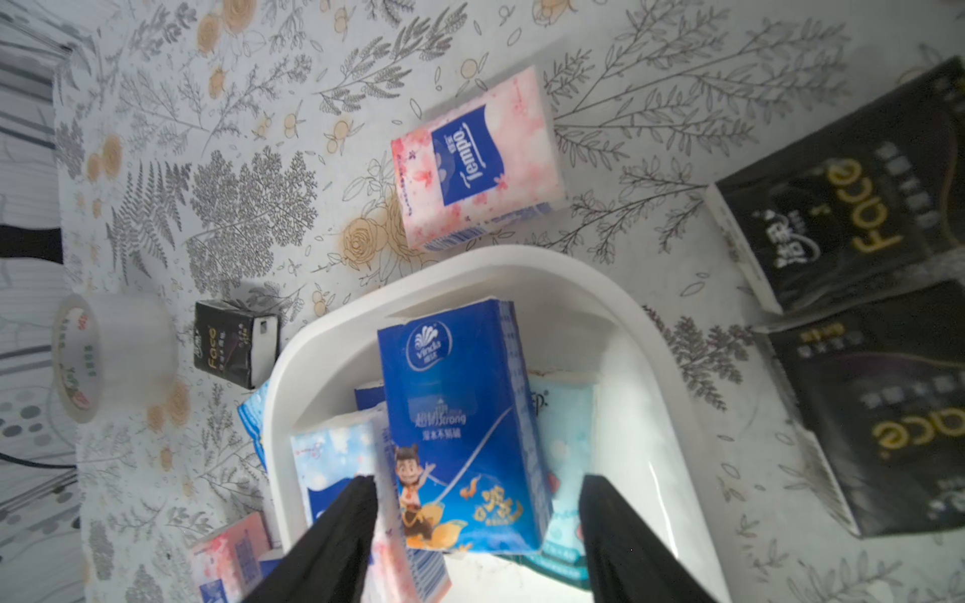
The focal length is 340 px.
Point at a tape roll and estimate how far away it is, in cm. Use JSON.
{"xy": [115, 357], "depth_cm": 25.8}
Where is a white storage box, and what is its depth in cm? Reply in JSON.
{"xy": [588, 329], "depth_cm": 15.3}
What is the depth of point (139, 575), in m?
0.331
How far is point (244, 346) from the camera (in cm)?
21.9
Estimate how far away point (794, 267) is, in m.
0.106
